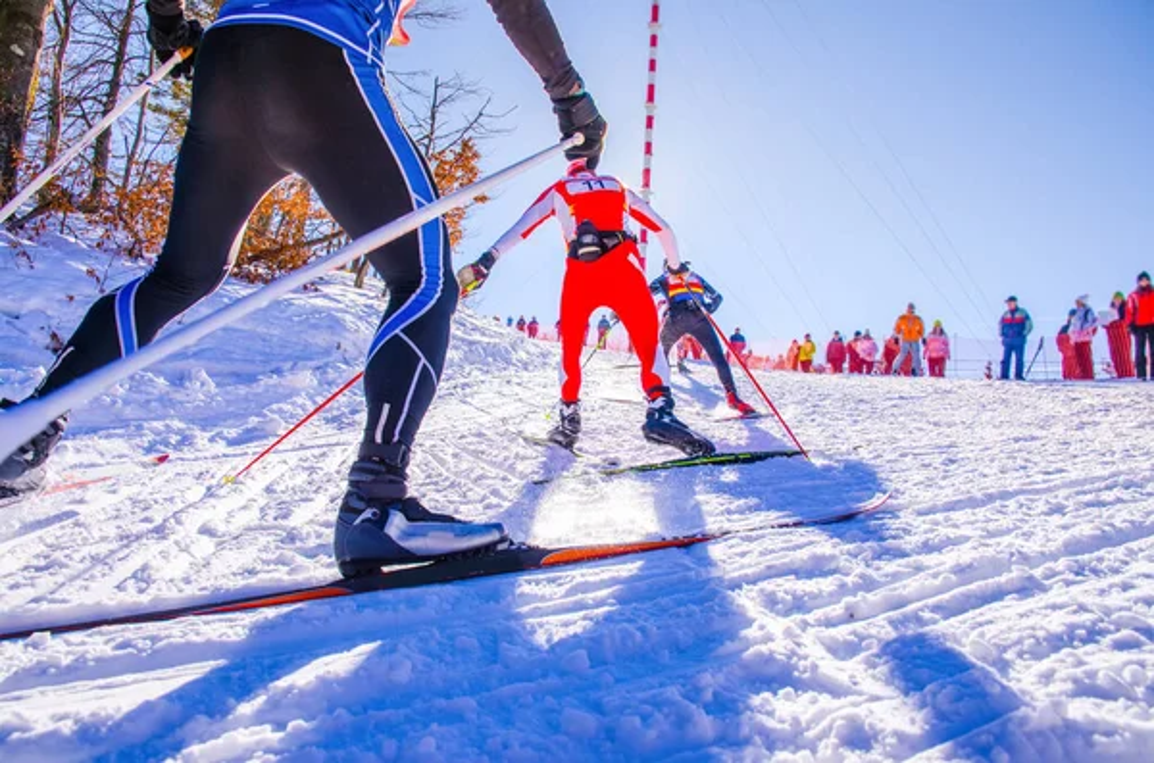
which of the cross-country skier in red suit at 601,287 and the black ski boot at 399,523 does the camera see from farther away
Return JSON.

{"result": "cross-country skier in red suit"}

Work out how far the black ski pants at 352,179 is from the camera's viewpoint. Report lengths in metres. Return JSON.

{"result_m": 1.389}

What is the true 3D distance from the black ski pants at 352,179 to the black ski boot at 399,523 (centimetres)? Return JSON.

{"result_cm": 64.8}

